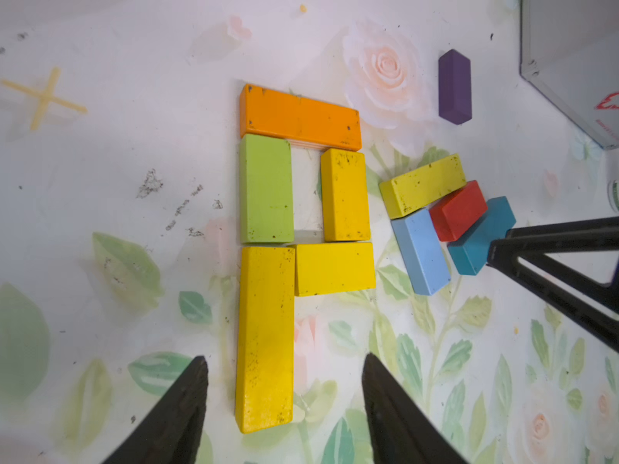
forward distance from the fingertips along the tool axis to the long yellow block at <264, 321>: 1.7 in
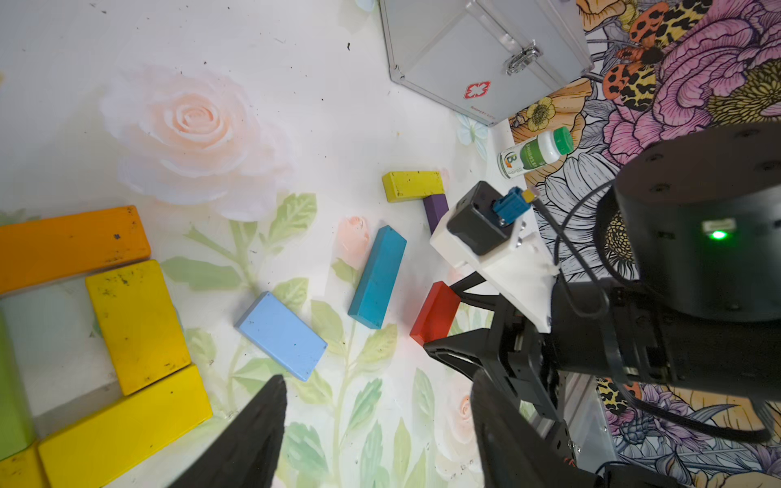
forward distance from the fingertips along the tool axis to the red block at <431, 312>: 5.5 in
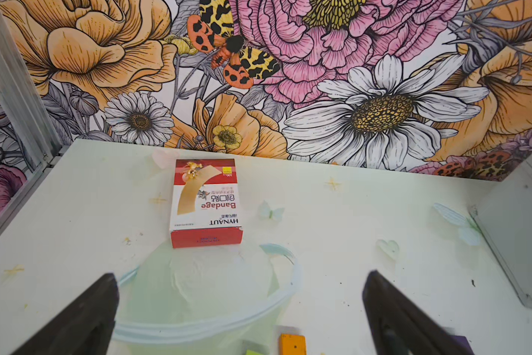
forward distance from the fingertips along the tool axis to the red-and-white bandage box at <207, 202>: 9.5 in
